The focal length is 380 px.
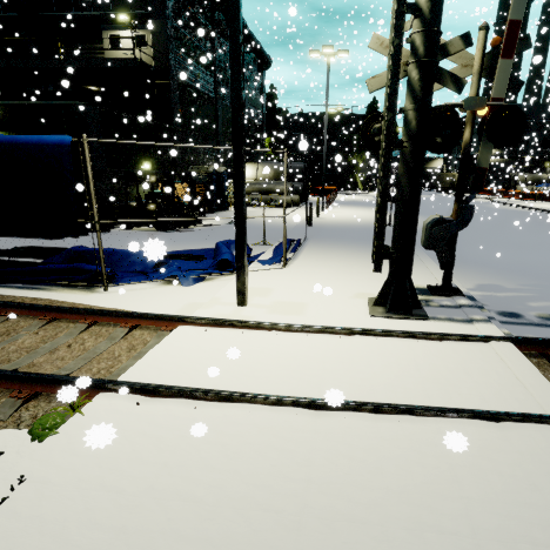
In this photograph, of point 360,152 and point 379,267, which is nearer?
point 379,267

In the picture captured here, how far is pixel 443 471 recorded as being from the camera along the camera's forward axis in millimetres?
3080

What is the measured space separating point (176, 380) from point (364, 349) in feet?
8.70

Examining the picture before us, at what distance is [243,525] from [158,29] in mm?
25923

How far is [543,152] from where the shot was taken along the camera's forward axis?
63.9m

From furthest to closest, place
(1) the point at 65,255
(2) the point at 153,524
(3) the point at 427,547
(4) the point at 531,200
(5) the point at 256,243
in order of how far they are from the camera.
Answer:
(4) the point at 531,200, (5) the point at 256,243, (1) the point at 65,255, (2) the point at 153,524, (3) the point at 427,547

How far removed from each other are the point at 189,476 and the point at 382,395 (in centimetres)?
228

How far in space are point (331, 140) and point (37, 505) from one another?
212 feet

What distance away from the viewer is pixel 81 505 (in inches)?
113

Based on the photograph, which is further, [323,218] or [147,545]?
[323,218]

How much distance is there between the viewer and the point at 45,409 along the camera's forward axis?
4295 mm

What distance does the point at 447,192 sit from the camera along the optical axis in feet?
227

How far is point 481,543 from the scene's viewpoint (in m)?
2.43

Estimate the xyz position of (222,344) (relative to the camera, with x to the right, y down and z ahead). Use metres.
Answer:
(-0.76, 1.06, 5.63)

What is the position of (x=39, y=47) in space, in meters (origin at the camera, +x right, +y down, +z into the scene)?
(-13.74, -13.30, 24.25)

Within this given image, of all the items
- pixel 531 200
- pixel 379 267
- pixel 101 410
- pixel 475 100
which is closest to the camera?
pixel 101 410

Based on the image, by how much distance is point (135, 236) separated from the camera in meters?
16.1

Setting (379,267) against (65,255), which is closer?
(379,267)

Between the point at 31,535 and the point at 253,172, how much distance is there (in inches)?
1405

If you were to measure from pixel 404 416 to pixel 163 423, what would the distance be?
251 cm

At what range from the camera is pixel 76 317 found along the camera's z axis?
22.0 feet

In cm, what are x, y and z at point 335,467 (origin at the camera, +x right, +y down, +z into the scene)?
(54, 169, 318)

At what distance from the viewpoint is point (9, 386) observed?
460 cm
